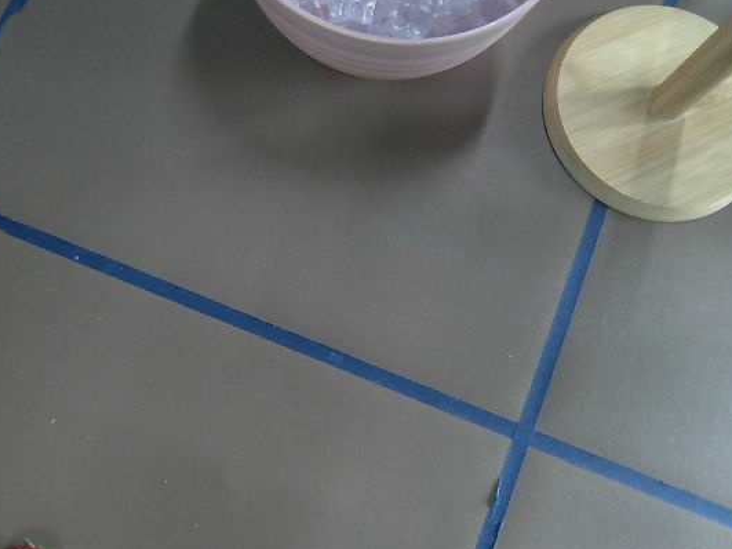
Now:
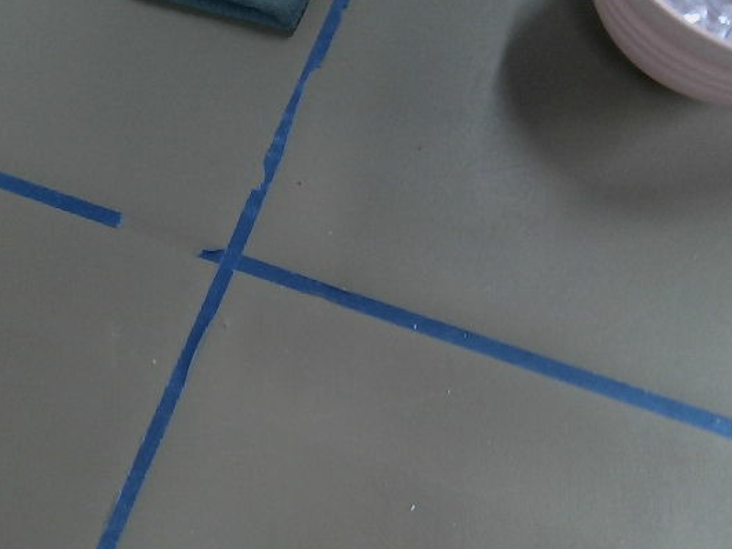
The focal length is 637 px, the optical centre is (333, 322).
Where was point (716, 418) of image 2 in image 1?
[331, 352]
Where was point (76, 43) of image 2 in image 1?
out of view
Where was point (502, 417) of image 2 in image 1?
[145, 343]
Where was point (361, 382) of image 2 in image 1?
[19, 306]
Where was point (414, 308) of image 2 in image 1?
[78, 241]
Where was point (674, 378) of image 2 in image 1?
[301, 316]
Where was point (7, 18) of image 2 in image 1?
out of view
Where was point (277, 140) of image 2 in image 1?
out of view
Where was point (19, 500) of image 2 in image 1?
out of view
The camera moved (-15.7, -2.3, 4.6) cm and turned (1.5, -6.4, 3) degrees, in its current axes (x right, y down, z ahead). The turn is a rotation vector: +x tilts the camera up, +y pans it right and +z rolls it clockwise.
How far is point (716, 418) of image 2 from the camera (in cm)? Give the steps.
In image 1: (331, 352)
Lens distortion: small
Corrected for the turn = (331, 352) rotated by (-1.5, 6.4, -3) degrees = (404, 367)
Shift in x = 404 - 716 = -312 px
Pixels from centre = 404 - 333 = 71 px
Depth = (focal length · move right - pixels from centre · move ahead) / shift = (637 · (-15.7) - 71 · 4.6) / (-312) = (-10000.9 - 326.6) / (-312) = -10327.5 / (-312) = 33.1 cm
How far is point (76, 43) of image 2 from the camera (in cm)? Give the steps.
In image 1: out of view, so can't triangulate
Estimated depth ≈ 40.4 cm
